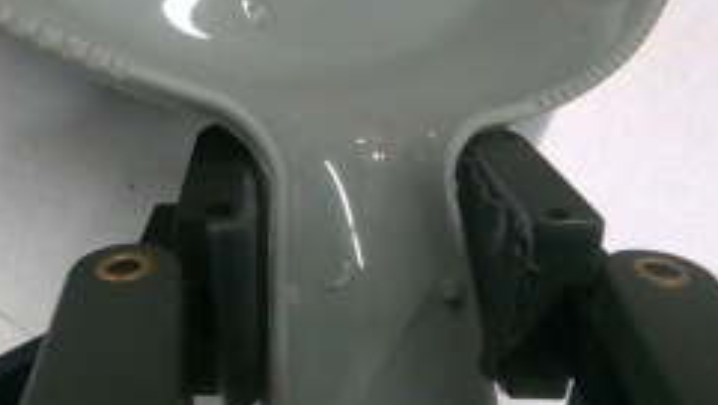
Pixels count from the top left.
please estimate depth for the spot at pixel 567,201 0.085 meters, roughly.
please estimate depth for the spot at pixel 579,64 0.117 meters, roughly.
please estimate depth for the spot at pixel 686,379 0.064 meters, roughly.
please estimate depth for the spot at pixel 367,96 0.109 meters, roughly.
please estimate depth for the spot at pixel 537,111 0.110 meters, roughly.
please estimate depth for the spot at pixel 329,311 0.087 meters, roughly.
